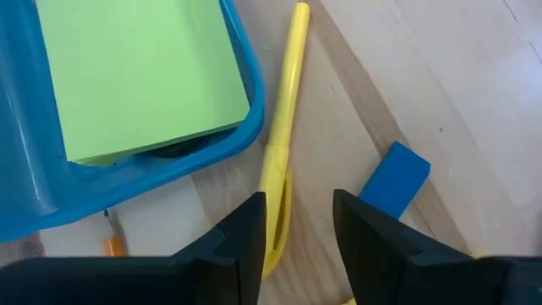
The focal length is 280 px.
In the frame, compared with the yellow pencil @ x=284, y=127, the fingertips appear lower.
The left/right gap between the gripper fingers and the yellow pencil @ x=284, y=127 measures 0.005 m to the left.
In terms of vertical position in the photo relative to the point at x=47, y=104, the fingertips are further down.
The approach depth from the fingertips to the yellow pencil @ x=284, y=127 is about 0.032 m.
